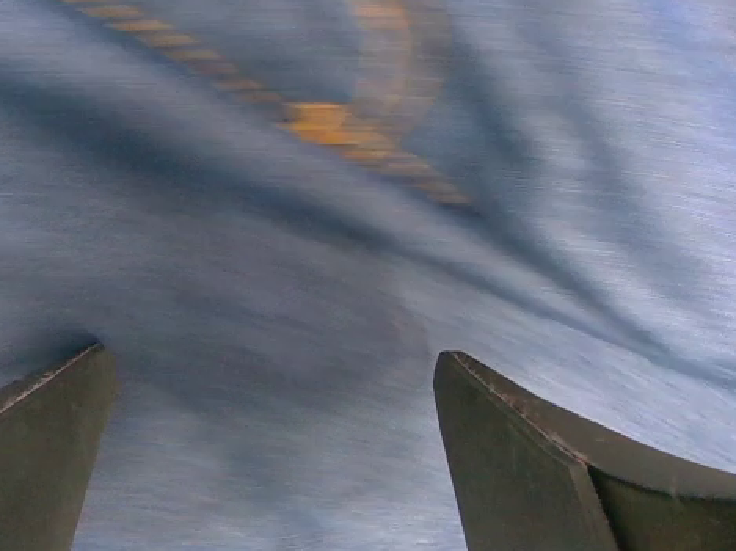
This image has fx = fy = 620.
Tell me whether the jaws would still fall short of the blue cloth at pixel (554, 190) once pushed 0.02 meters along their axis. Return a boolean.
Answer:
true
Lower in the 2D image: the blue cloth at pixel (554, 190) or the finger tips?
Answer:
the finger tips
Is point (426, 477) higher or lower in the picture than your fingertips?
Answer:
lower
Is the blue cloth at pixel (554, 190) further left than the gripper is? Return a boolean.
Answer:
false
